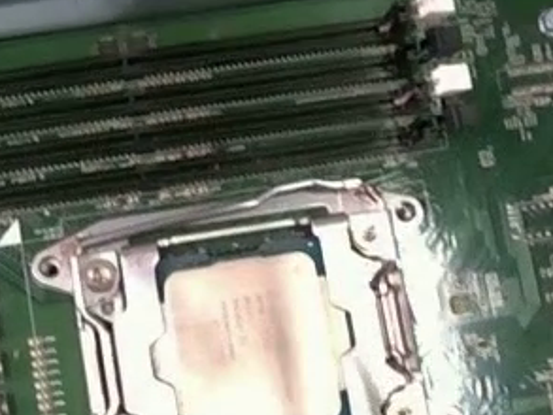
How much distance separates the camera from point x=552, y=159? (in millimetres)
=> 216mm
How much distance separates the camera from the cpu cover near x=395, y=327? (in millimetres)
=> 193mm
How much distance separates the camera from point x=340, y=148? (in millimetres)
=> 203mm
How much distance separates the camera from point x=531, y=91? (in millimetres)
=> 219mm
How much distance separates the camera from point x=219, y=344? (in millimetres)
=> 182mm
